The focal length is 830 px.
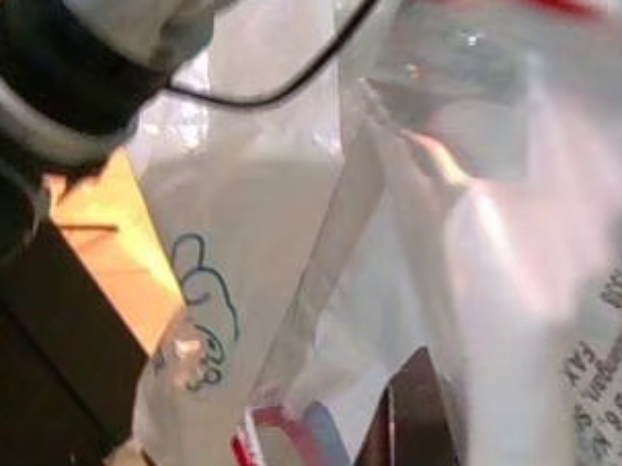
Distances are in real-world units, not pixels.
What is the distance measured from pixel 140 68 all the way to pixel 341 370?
0.164 m

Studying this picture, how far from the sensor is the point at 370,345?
132mm

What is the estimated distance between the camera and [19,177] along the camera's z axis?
0.292 meters

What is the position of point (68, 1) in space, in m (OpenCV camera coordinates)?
(-0.072, -0.069, 0.258)

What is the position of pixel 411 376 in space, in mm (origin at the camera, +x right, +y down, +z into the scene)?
(11, 16, 92)

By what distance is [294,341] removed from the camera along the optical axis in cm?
14.9

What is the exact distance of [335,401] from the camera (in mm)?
138

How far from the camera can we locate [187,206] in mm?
420

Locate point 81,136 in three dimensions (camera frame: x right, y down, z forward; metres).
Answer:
(-0.076, -0.032, 0.286)

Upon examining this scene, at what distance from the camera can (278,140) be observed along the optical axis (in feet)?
1.322

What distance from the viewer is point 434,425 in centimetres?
8.4

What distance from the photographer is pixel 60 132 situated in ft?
0.928

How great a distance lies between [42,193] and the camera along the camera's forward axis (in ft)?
0.992
